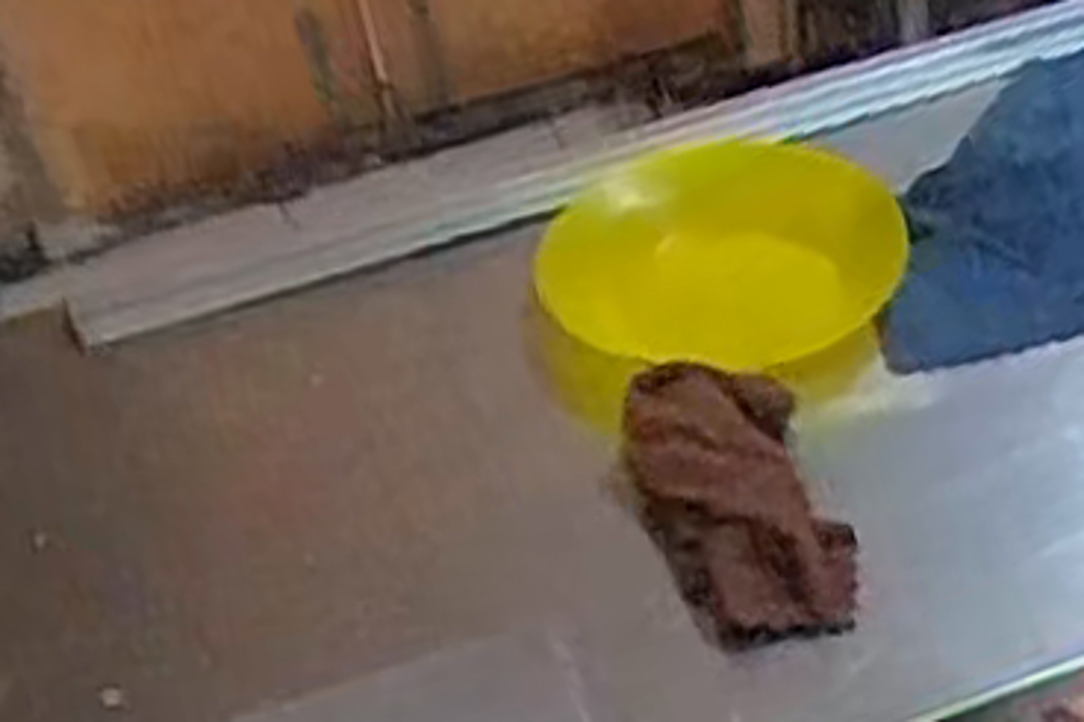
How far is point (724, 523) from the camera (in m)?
0.99
